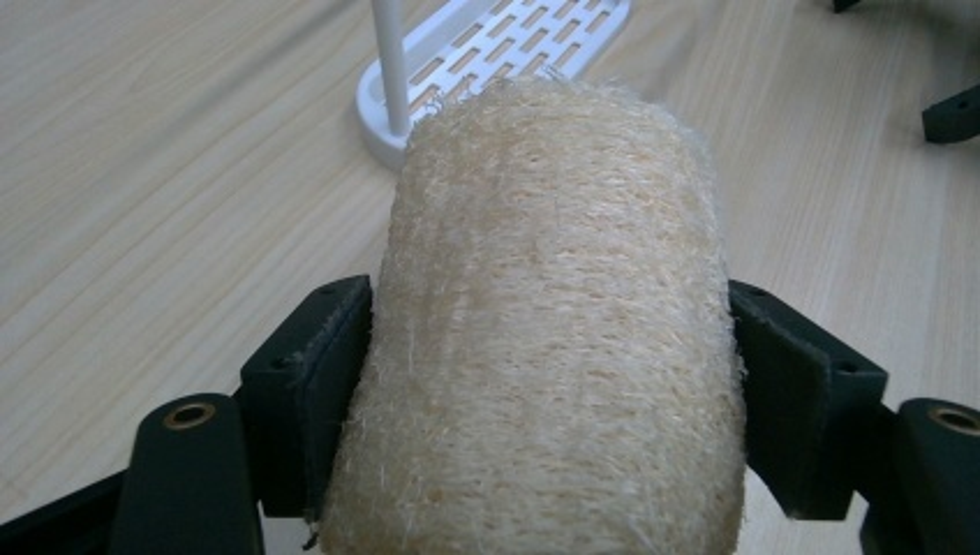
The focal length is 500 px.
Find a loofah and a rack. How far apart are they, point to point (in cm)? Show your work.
Loofah: pixel (544, 336), depth ≈ 6.4 cm
Rack: pixel (509, 54), depth ≈ 23.1 cm
Gap in the image plane ≈ 11.1 cm
Depth gap = 23.1 - 6.4 = 16.7 cm
Straight-line distance = sqrt(gap in the image plane^2 + depth gap^2) = sqrt(11.1^2 + 16.7^2) = 20.1 cm
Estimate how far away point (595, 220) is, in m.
0.072
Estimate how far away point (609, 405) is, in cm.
6.0
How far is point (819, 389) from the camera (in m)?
0.067
